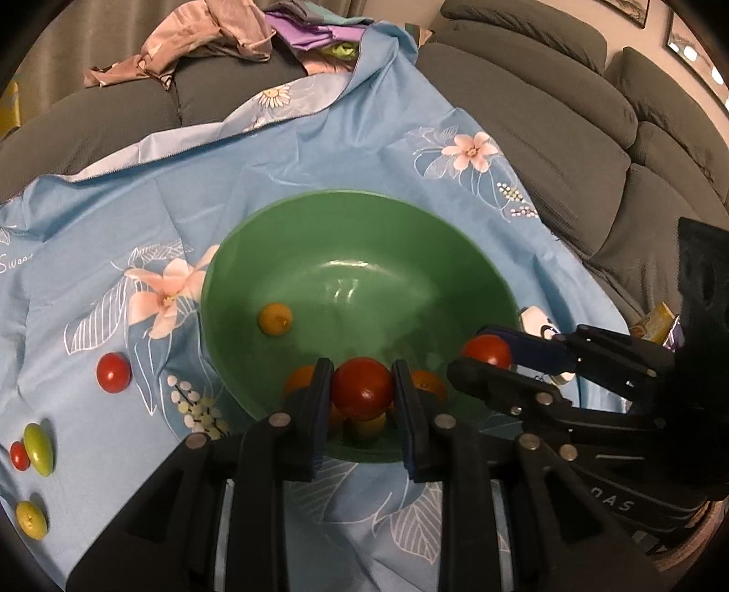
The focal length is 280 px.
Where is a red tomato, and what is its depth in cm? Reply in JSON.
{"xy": [360, 383], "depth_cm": 10.2}
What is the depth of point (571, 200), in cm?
47.8
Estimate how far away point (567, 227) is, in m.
0.502
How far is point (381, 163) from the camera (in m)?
0.477
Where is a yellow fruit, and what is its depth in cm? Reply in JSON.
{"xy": [274, 317], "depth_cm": 20.2}
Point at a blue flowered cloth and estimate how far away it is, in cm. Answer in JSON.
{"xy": [178, 183], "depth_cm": 31.1}
